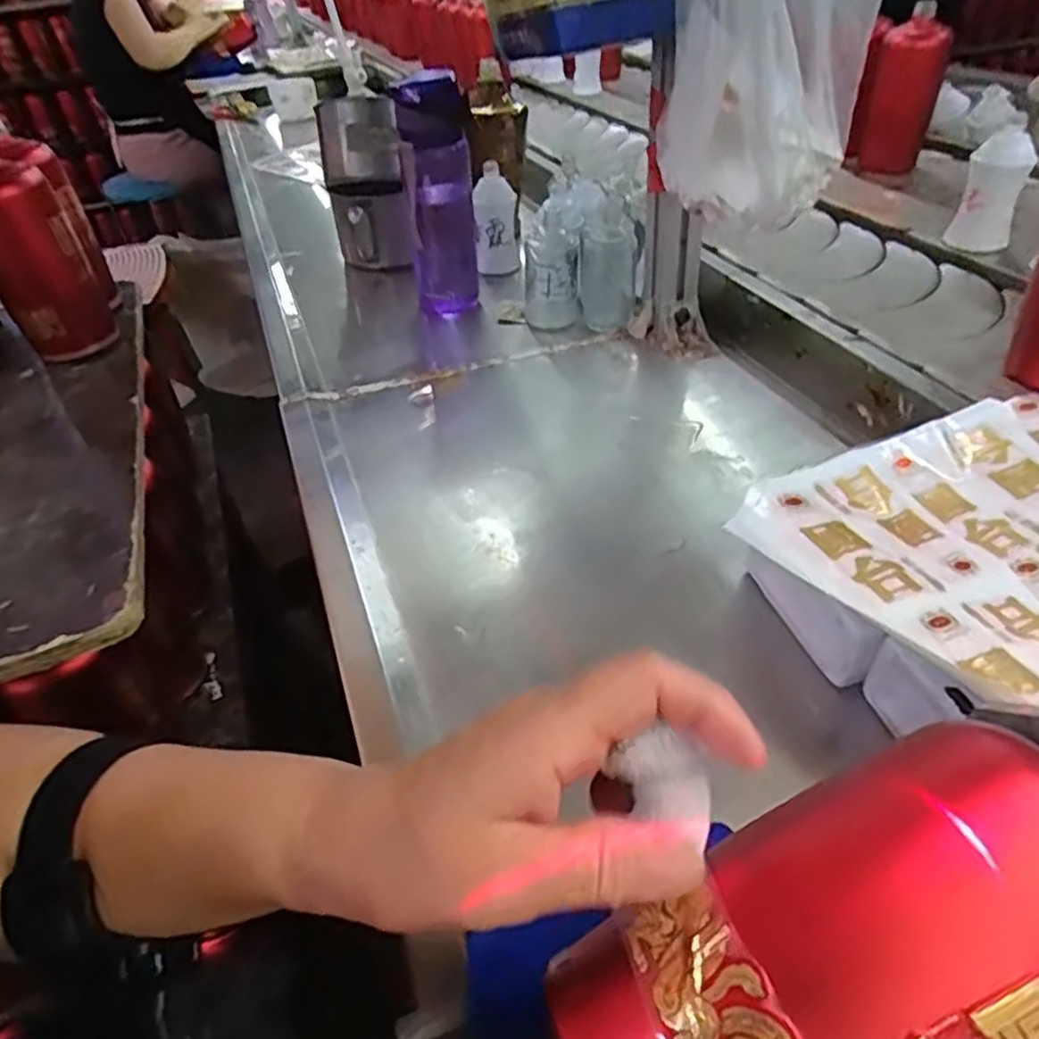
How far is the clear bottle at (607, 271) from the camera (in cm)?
74.0
